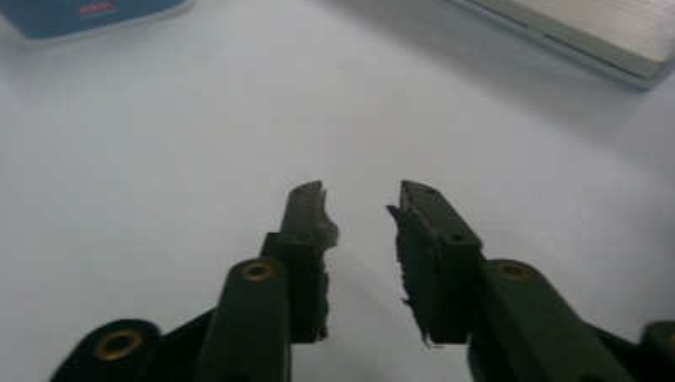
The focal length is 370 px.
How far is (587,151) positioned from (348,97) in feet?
0.373

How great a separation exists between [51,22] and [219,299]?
0.239 m

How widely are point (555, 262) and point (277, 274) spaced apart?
124mm

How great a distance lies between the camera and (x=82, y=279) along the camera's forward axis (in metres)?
0.157

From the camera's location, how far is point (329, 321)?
14.3 cm

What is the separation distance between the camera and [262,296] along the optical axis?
0.065m

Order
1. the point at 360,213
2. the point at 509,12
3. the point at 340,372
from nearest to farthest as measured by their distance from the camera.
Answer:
the point at 340,372
the point at 360,213
the point at 509,12

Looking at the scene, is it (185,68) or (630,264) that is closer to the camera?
(630,264)

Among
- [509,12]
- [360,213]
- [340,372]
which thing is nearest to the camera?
[340,372]

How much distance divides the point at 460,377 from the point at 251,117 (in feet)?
0.485

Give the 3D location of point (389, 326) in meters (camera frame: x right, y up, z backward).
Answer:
(0.020, -0.052, -0.141)

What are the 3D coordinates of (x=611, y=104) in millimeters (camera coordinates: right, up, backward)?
(130, 41, -177)

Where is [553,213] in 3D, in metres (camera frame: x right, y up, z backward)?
(0.091, -0.009, -0.156)

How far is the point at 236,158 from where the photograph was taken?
0.587ft

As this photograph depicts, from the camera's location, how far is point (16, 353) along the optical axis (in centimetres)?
14.5

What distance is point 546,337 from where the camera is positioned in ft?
0.181

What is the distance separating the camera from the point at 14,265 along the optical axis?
6.34 inches

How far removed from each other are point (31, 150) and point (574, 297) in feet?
0.862

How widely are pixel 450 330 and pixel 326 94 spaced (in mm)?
142

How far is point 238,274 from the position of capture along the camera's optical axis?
71 mm

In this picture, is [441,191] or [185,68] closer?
[441,191]

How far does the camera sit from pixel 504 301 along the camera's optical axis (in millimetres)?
63

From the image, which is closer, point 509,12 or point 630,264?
point 630,264
